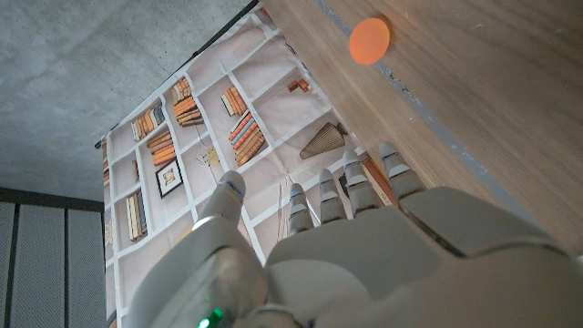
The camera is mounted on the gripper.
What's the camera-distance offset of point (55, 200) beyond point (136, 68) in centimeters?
24.7
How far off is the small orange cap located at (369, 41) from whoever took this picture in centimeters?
22.6
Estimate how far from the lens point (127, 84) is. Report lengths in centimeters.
90.1
